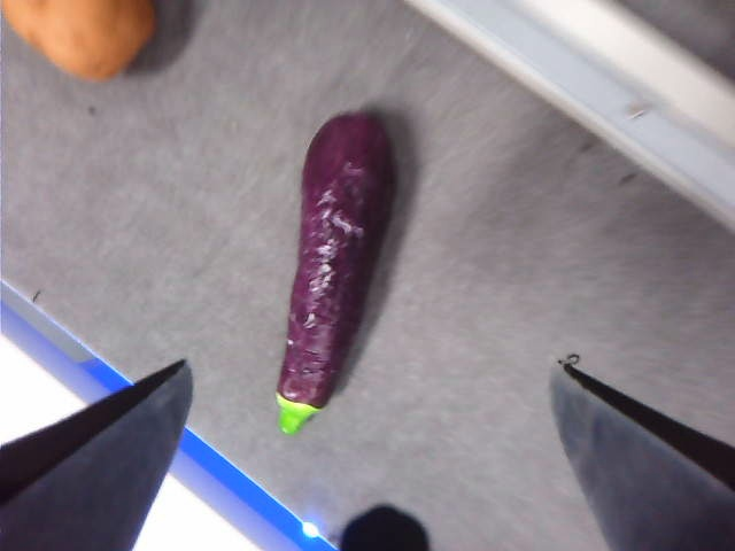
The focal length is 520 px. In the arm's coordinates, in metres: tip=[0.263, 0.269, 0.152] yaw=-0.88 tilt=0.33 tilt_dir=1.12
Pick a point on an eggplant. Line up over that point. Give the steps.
Eggplant: at (348, 180)
Spot straight below the gripper: (411, 303)
Offset right in the picture ≈ -0.029 m
Offset up in the picture ≈ 0.061 m
Picture right, in the arm's axes = (cos(yaw), sin(yaw)) = (cos(-0.88), sin(-0.88)) = (0.637, -0.771)
Picture up, in the arm's axes = (-sin(yaw), cos(yaw)) = (0.771, 0.637)
Move = offset right * picture right + offset up * picture up = -0.029 * (0.637, -0.771) + 0.061 * (0.771, 0.637) = (0.029, 0.061) m
Goal = tip + move = (0.263, 0.269) + (0.029, 0.061) = (0.292, 0.330) m
Length of the move = sqrt(0.029^2 + 0.061^2) = 0.068 m
Lined up before the move (within 0.02 m)? 0.068 >= 0.02, so no
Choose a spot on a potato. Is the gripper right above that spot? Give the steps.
Potato: at (90, 37)
Spot straight below the gripper: (411, 303)
Offset right in the picture ≈ -0.142 m
Offset up in the picture ≈ 0.121 m
Picture right, in the arm's axes = (cos(yaw), sin(yaw)) = (cos(-0.88), sin(-0.88)) = (0.637, -0.771)
Picture up, in the arm's axes = (-sin(yaw), cos(yaw)) = (0.771, 0.637)
Move = offset right * picture right + offset up * picture up = -0.142 * (0.637, -0.771) + 0.121 * (0.771, 0.637) = (0.003, 0.187) m
Goal = tip + move = (0.263, 0.269) + (0.003, 0.187) = (0.266, 0.456) m
Length of the move = sqrt(0.003^2 + 0.187^2) = 0.187 m
Lined up (within 0.02 m)? 0.187 >= 0.02, so no
